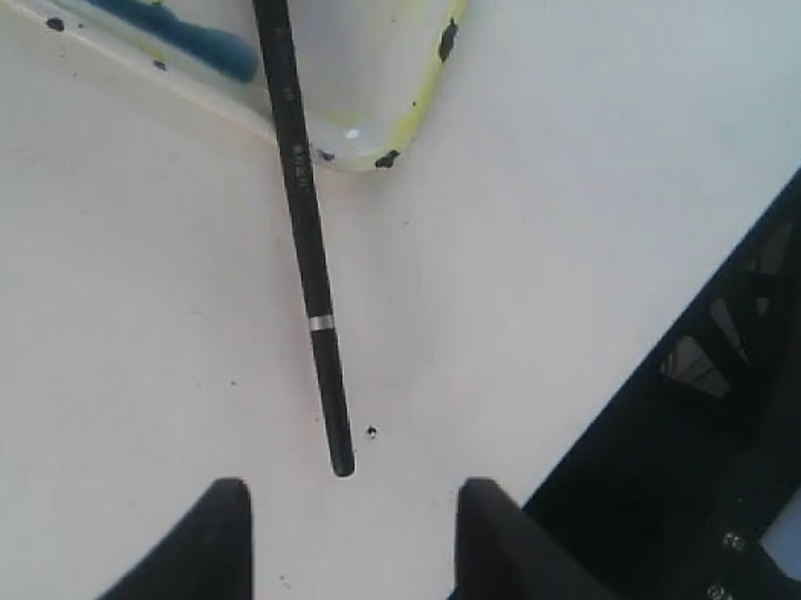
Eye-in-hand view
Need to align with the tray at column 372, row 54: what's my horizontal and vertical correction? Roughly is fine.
0.01 m right, 0.07 m up

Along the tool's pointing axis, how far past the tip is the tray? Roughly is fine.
0.21 m

